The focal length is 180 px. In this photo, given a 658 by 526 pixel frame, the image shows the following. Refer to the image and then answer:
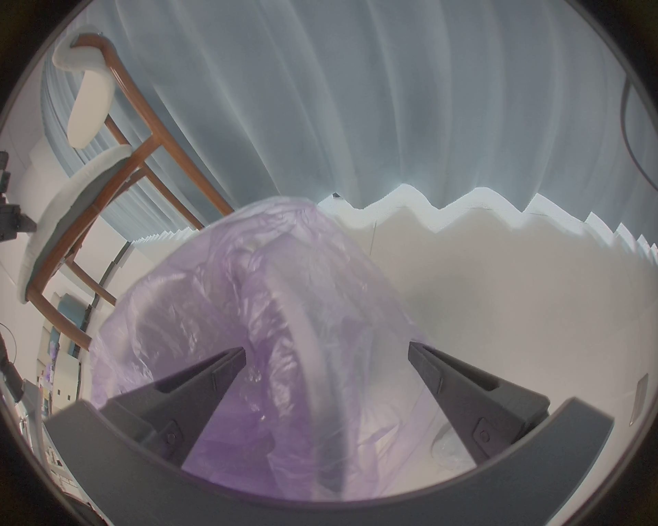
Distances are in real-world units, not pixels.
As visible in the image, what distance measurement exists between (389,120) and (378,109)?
0.118 ft

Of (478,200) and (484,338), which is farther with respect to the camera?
(478,200)

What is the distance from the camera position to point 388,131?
0.306 meters

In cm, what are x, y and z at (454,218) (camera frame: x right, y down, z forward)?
(29.5, -10.5, 35.7)

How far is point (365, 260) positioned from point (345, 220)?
146 mm

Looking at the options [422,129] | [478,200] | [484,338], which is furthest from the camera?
[478,200]

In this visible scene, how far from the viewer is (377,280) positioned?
0.324 meters

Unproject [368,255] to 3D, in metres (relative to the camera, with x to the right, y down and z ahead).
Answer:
(0.083, -0.017, 0.365)

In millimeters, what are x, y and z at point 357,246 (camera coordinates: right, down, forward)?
(64, -38, 385)

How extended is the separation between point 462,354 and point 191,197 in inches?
33.42

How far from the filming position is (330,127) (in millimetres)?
291

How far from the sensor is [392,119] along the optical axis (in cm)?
28.9

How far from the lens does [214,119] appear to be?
0.326 metres

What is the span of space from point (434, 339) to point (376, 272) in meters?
0.159

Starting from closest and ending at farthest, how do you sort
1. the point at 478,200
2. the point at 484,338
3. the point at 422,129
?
the point at 484,338, the point at 422,129, the point at 478,200

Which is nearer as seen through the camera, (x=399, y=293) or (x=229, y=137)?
(x=399, y=293)

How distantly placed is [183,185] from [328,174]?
502 mm

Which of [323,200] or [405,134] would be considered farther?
[323,200]

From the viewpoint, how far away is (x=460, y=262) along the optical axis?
11.67 inches

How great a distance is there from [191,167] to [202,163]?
0.190 m

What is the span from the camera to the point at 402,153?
0.352 m

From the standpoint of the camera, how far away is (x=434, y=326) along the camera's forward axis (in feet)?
0.827

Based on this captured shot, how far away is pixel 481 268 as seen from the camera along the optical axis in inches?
10.80
